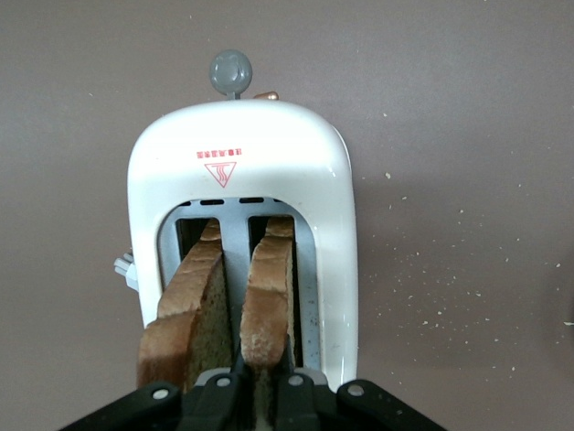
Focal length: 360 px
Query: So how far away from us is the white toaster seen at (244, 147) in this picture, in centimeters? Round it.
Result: Around 18 cm.
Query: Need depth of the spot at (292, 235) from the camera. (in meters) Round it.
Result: 0.19 m.
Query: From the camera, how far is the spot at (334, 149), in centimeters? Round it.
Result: It's about 19 cm away.
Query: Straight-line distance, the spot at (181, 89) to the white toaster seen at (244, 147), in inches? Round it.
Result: It comes to 8 in.
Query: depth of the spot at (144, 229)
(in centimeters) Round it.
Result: About 20 cm.
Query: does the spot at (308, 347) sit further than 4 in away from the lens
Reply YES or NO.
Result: YES
